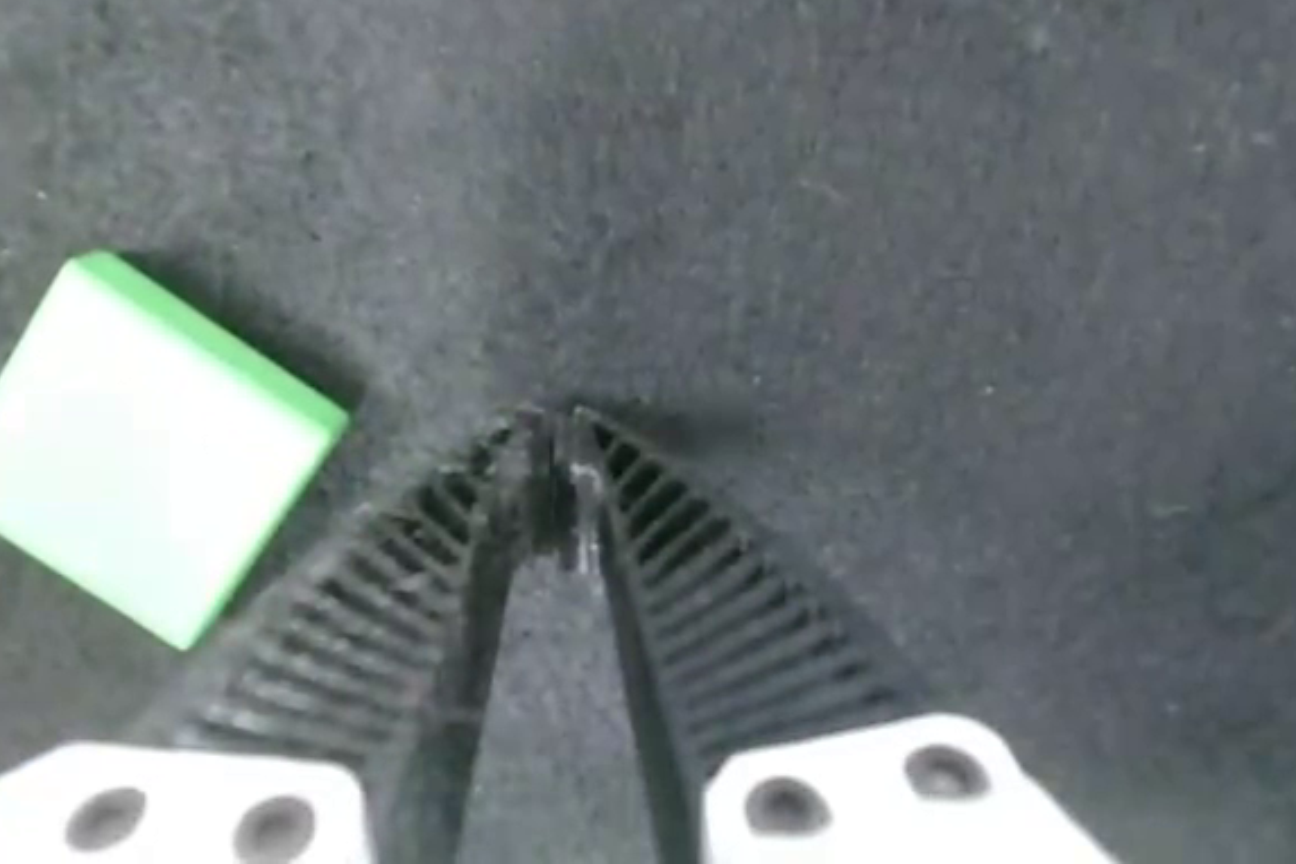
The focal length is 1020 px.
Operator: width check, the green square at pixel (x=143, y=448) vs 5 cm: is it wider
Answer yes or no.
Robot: No.
